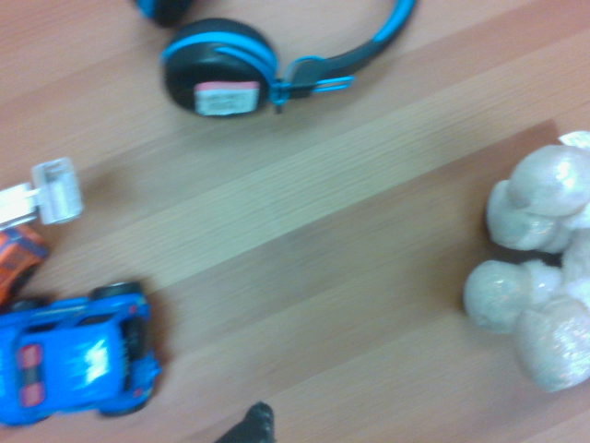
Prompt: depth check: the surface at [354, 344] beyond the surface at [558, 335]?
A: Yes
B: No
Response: A

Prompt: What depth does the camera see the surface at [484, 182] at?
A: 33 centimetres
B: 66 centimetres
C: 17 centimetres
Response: A

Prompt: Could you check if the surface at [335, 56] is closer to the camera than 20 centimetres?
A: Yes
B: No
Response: B

